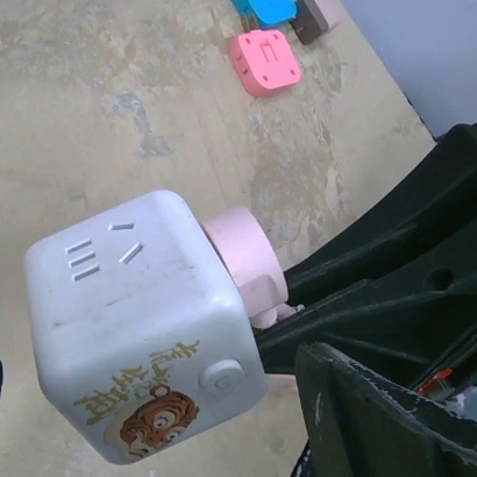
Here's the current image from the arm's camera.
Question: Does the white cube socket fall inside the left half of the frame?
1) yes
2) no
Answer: 1

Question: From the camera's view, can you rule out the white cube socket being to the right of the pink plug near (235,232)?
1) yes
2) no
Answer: 1

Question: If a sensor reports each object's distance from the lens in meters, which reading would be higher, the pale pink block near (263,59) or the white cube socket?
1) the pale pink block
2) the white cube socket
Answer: 1

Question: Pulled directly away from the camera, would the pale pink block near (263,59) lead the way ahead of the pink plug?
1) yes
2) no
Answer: 1

